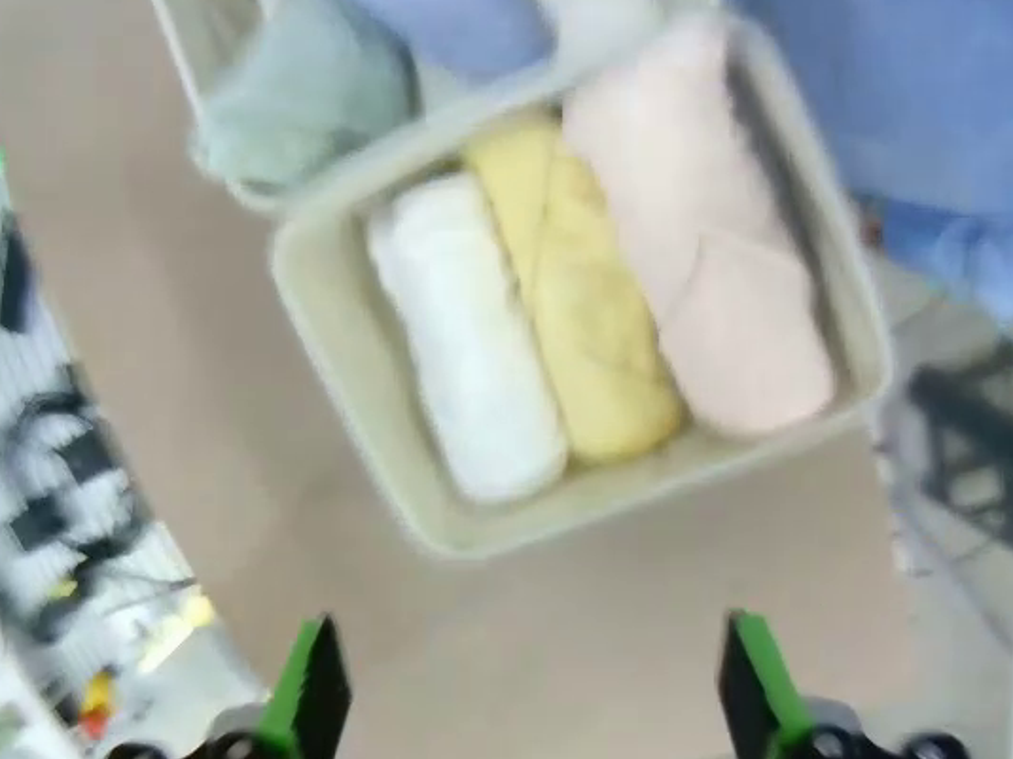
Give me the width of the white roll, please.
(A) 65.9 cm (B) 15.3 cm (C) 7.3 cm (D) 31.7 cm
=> C
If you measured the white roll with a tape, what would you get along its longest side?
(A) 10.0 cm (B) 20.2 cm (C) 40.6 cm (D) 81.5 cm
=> B
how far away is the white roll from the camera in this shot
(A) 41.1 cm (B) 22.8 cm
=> A
